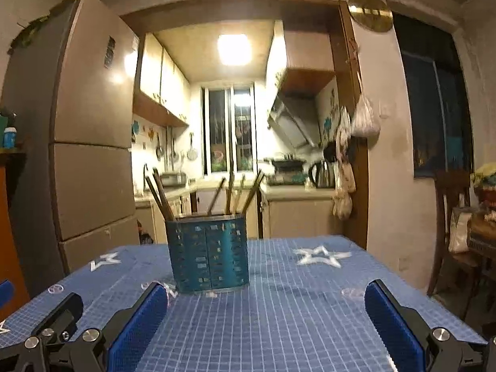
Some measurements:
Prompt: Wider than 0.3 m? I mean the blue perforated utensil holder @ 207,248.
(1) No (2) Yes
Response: (1) No

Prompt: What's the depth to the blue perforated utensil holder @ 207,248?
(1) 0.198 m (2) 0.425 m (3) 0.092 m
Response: (2) 0.425 m

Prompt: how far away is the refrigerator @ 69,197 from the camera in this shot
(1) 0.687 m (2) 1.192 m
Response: (1) 0.687 m

